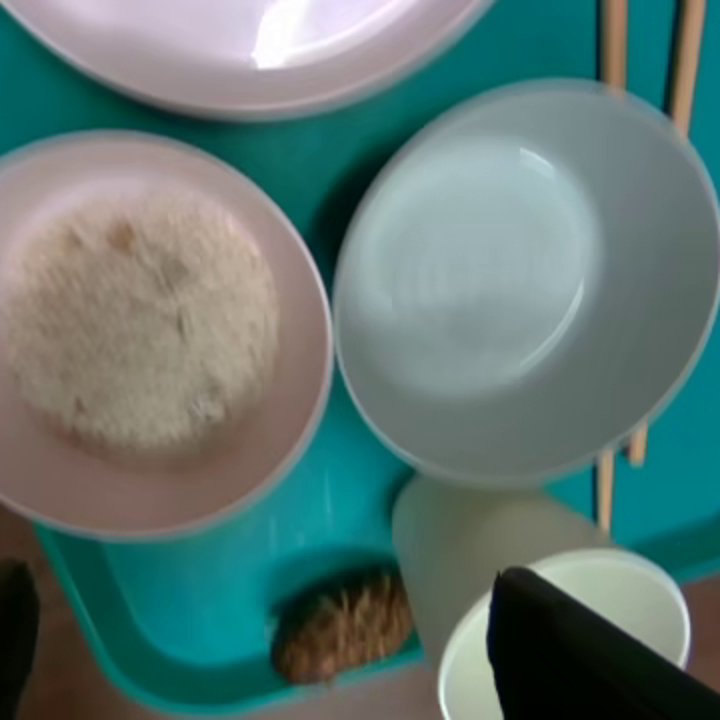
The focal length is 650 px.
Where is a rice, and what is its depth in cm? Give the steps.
Pixel: (141, 293)
Edge pixels: (4, 336), (279, 315)
Span in pixels = √((279 − 4)² + (336 − 315)²) = 276 px
True span ≈ 9.2 cm
Depth = focal length × true span / span in pixels = 650 × 9.2 / 276 = 21.7 cm
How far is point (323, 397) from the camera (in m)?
0.192
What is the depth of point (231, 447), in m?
0.219
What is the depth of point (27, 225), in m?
0.205
